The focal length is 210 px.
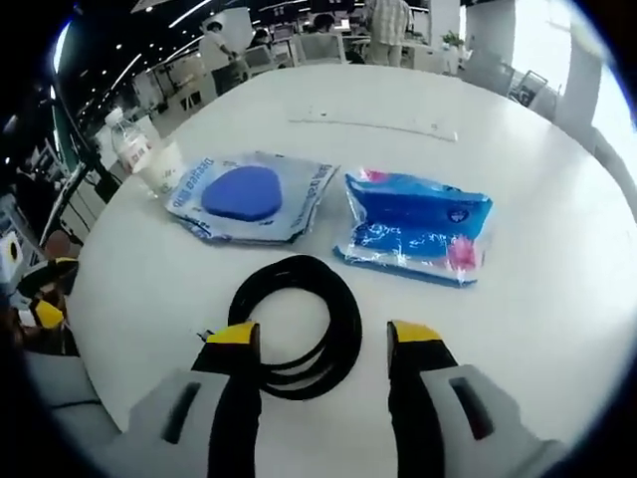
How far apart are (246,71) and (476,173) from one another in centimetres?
306.0

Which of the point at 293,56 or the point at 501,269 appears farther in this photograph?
the point at 293,56

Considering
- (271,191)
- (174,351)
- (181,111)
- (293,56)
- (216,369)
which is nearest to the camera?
(216,369)

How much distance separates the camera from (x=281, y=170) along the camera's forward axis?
0.748ft

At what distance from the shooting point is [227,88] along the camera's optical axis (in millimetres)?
2537

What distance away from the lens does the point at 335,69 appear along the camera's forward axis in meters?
0.596

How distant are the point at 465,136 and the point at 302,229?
1.056ft

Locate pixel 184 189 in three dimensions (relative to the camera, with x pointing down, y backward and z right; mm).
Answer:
(-61, -232, -182)

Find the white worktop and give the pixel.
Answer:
(536, 328)

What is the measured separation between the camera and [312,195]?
19.3 cm

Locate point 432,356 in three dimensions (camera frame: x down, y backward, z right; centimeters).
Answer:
(5.1, -6.9, 4.6)

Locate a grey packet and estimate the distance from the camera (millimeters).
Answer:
(246, 197), 213 millimeters

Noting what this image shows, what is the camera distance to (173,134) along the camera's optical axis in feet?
1.506

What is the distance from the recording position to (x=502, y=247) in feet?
0.506

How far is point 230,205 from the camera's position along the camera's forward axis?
211mm

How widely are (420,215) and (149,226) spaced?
350 mm

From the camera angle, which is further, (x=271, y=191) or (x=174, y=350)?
(x=271, y=191)

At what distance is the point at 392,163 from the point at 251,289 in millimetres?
210

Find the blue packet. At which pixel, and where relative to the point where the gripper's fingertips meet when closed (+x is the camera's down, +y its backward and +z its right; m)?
(418, 227), offset (-0.062, -0.036, 0.070)

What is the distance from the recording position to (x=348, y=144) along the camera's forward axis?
271 millimetres
